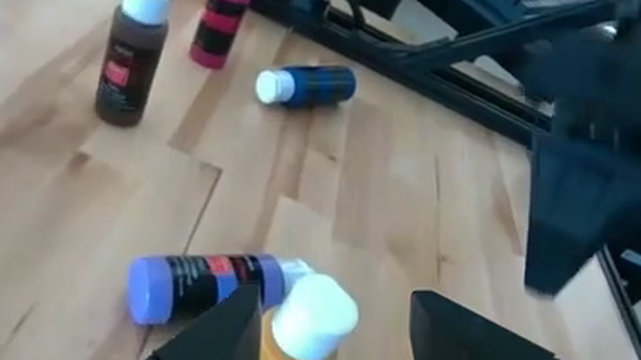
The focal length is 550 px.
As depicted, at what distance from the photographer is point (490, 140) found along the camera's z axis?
0.633 metres

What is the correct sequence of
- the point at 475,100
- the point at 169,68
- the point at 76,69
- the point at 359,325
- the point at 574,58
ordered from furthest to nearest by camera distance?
the point at 475,100 → the point at 169,68 → the point at 76,69 → the point at 359,325 → the point at 574,58

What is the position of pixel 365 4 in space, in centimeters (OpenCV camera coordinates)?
(7.6, -30.2, 96.7)

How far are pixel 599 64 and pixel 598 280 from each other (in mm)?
363

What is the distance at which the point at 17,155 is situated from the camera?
1.015 ft

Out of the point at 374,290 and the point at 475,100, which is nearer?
the point at 374,290

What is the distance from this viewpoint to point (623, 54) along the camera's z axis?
0.201 metres

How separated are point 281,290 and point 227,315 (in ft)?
0.668

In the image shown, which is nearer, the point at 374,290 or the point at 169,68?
the point at 374,290

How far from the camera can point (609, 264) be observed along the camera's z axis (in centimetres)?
53.8

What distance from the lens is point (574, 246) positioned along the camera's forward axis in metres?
0.256

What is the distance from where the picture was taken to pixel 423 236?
434 mm

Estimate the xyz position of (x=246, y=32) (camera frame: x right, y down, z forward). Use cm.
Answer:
(-7.6, -14.9, 56.1)

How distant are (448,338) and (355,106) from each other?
1.542 feet

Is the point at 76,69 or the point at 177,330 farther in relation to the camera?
the point at 76,69

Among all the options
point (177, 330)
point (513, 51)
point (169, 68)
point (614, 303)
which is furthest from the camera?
point (513, 51)

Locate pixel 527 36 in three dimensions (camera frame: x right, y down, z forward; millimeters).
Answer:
(221, -153, 609)

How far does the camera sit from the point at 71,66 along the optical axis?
1.292 feet

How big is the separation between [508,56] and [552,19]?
0.228 meters

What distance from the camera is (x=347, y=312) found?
0.648 ft

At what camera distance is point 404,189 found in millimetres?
474

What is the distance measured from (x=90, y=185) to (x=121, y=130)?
62mm

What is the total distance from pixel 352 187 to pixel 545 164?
19.7 centimetres
